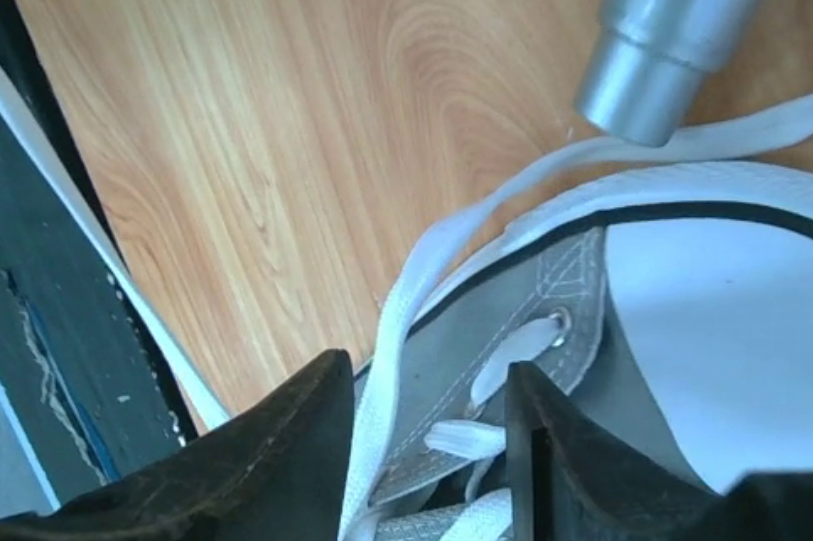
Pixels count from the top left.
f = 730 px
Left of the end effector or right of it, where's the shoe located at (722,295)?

right

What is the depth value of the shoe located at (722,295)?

5.7 inches

